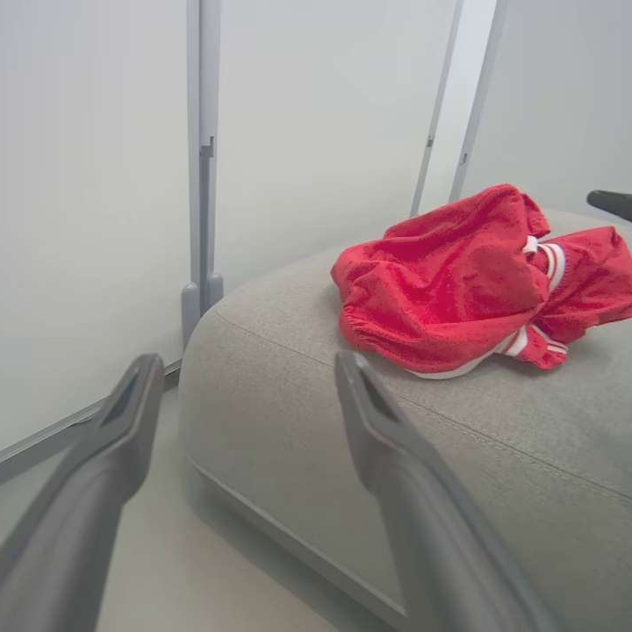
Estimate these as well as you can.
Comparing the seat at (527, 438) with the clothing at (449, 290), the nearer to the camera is the seat.
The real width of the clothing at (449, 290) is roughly 15.2 centimetres.
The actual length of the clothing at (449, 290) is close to 27.6 centimetres.
